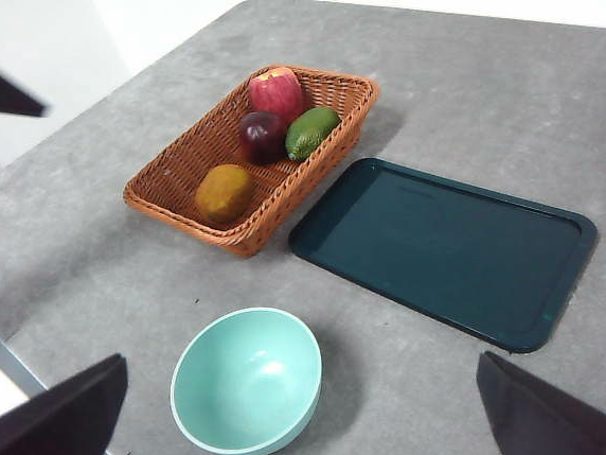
- the green fruit at column 313, row 126 to the red apple at column 275, row 92 dist (m): 0.081
- the red apple at column 275, row 92_width (m): 0.065
